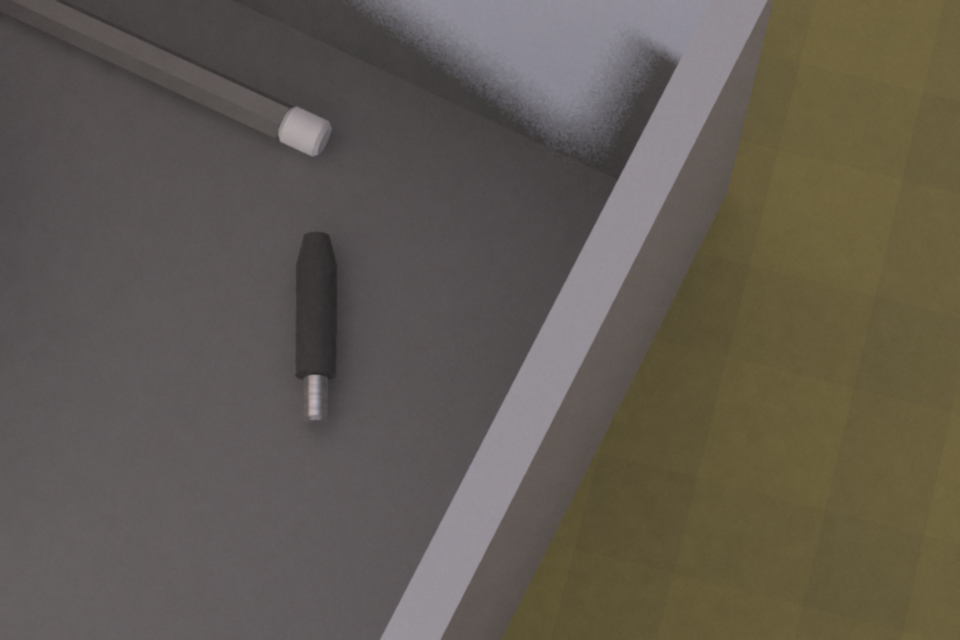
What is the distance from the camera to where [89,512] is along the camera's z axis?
683mm

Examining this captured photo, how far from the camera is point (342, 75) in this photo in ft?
2.350

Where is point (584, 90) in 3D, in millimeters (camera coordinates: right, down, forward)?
(23, -50, 669)

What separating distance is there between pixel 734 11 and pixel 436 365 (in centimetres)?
13.6

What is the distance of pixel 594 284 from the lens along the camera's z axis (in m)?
0.577

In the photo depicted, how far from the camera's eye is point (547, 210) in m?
0.706

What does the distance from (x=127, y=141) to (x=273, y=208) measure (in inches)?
1.49

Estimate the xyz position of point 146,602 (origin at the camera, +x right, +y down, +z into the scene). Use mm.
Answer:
(-74, 62, 677)

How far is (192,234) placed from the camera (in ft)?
2.309

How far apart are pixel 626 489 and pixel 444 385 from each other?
47mm

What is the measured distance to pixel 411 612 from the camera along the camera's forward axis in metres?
0.557

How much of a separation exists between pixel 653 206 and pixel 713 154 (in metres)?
0.056

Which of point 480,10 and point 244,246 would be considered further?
point 244,246

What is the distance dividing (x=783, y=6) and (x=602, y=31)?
10.2cm

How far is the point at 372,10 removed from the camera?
686mm

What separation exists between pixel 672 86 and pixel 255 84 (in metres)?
0.155

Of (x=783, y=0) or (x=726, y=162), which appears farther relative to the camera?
(x=783, y=0)

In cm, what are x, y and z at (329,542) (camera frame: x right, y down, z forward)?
(-3.3, 4.9, 68.2)

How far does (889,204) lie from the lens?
0.711 m

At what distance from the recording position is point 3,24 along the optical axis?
2.361 feet

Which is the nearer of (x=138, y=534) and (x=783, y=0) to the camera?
(x=138, y=534)
